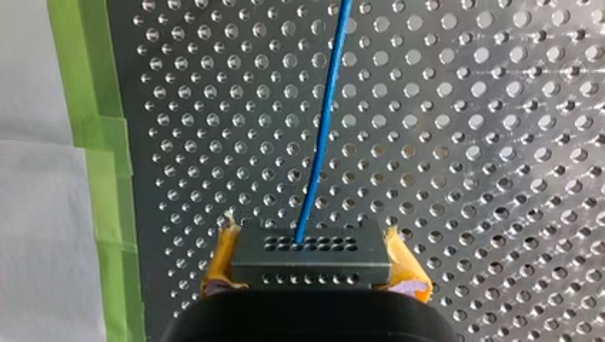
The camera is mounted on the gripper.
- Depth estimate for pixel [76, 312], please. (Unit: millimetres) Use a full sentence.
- Seen from the camera, pixel [76, 312] lies at a depth of 409 mm.
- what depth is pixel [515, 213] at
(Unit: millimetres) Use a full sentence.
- The z-distance from the camera to pixel [515, 213] is 282 mm.
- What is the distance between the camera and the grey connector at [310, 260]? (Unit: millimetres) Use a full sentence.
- The distance from the camera to the grey connector at [310, 260] is 115 mm.
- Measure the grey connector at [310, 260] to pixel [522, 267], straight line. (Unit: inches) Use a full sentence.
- The straight-line distance between the grey connector at [310, 260] and pixel [522, 267] is 9.2 in.
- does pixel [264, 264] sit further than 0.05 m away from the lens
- yes
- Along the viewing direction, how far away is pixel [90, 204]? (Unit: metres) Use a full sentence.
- Pixel [90, 204] lies at roughly 0.363 m from the camera.
